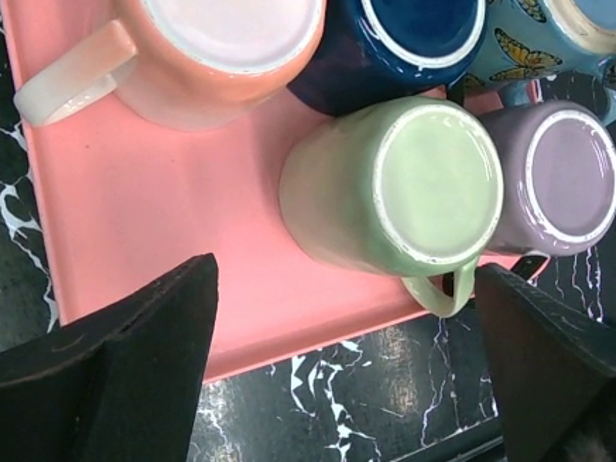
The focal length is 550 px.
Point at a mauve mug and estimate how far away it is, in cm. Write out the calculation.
Location: (557, 151)
Opposite edges: (546, 102), (556, 255)
Size in pixels = √((556 - 546)² + (255 - 102)²) = 153 px
True size ≈ 7.8 cm
Distance from the camera = focal length × true size / size in pixels = 550 × 7.8 / 153 = 28.0 cm
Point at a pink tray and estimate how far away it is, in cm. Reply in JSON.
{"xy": [139, 195], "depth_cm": 26.5}
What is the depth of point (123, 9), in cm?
18.8
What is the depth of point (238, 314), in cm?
28.5
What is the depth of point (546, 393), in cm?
9.6
